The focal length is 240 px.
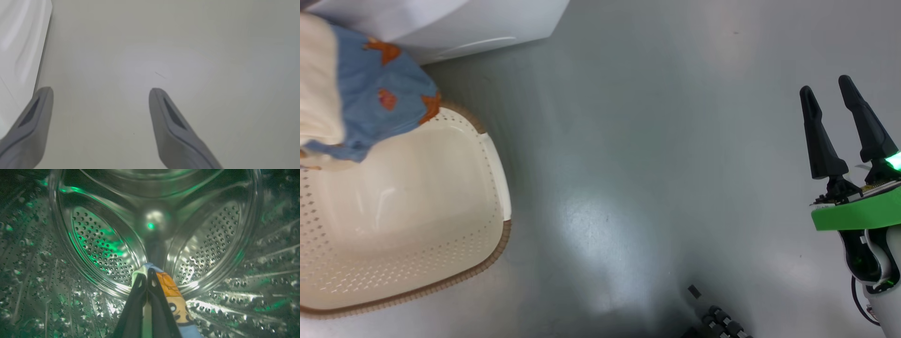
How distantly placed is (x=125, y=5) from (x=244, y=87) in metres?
0.41

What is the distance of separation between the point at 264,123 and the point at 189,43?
0.25 metres

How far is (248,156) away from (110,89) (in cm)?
28.0

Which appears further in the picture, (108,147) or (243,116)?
(243,116)

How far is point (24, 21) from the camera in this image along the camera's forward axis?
18.10 inches

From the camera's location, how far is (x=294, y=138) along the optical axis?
483 millimetres

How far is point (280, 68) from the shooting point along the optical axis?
0.59m

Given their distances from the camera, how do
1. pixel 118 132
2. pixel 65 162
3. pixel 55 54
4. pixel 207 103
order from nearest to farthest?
pixel 65 162
pixel 118 132
pixel 207 103
pixel 55 54

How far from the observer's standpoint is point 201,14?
714mm

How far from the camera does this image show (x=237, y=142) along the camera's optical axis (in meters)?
0.47

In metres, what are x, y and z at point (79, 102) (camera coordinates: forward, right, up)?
(0.504, -0.149, -0.038)

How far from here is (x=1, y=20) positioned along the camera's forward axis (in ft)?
1.18

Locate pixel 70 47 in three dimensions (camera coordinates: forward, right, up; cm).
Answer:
(61.5, -20.7, 9.9)

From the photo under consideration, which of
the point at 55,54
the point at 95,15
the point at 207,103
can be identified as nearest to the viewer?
the point at 207,103

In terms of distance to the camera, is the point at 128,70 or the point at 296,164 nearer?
the point at 296,164

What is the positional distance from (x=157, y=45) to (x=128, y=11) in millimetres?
169

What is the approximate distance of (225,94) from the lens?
1.771 feet

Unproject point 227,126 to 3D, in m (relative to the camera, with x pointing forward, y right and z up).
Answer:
(0.491, 0.137, -0.076)

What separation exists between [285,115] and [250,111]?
0.199ft

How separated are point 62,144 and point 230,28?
0.51m

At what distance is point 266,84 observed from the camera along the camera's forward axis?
0.56 meters

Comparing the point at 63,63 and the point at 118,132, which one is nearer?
the point at 118,132

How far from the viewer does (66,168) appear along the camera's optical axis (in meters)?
0.41
